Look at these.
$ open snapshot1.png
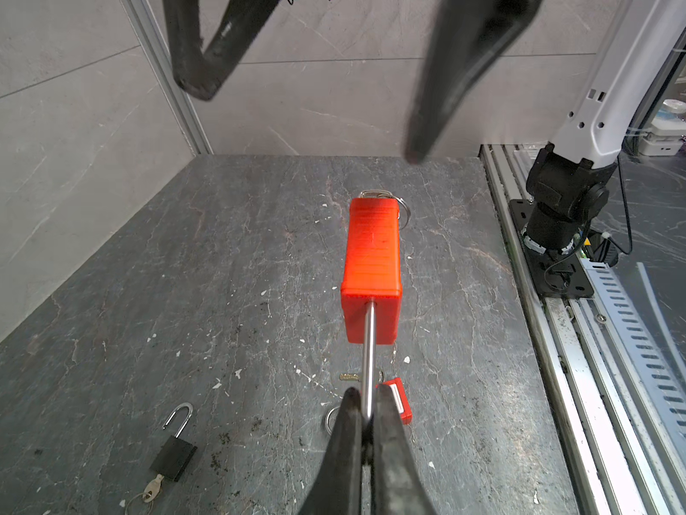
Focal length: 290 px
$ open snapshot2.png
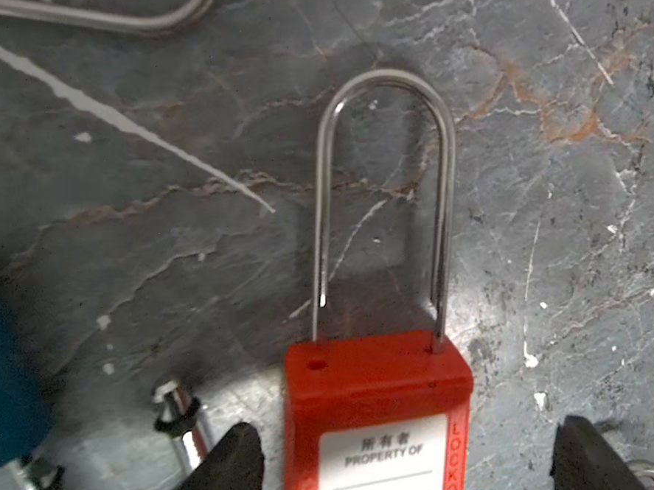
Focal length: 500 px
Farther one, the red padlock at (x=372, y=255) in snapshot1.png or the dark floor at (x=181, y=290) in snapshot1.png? The dark floor.
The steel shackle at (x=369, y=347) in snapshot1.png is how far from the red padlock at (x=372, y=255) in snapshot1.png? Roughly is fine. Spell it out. Thirty millimetres.
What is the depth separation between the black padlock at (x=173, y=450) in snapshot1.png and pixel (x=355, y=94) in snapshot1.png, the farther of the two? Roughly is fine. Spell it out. Three hundred forty-two millimetres.
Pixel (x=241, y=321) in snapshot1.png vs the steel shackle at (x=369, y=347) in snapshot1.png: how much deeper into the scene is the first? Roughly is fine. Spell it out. Three hundred twenty-three millimetres.
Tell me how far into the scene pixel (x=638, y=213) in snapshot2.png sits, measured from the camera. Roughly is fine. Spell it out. One hundred twenty-five millimetres.
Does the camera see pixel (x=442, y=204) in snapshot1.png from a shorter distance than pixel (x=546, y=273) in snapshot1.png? No.
